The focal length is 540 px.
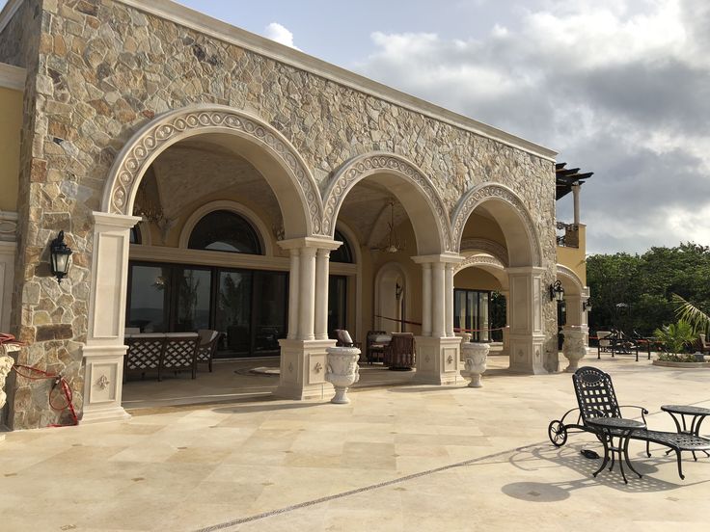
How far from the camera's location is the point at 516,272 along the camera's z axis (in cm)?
1318

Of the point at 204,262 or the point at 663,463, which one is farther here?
the point at 204,262

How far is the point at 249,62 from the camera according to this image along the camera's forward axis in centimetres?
823

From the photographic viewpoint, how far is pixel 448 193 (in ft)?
36.3

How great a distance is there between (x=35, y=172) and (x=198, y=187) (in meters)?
6.23

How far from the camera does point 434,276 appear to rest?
10.9 meters

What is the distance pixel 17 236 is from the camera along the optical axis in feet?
21.0

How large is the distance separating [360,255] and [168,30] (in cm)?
947

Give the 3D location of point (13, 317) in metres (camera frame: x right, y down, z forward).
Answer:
(-3.92, 0.59, 6.27)

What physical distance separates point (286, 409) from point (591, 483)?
14.1 feet

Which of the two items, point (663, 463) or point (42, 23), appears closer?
point (663, 463)

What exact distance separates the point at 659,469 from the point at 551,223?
9428 mm

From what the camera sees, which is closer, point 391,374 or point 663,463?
point 663,463

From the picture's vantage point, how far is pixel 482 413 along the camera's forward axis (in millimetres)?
7605

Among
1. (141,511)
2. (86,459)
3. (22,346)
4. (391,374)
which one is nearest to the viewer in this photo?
(141,511)

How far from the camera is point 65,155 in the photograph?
6.44 m

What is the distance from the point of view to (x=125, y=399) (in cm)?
807

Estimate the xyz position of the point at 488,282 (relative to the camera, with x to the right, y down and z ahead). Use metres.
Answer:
(6.07, 0.77, 24.72)

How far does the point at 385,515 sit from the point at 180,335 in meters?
7.25

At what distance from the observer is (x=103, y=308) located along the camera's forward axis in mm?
6656

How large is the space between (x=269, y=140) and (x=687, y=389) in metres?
9.29

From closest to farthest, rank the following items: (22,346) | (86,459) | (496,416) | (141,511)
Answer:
(141,511), (86,459), (22,346), (496,416)

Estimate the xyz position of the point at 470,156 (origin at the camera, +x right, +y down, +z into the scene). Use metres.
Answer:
(2.47, -2.35, 11.68)
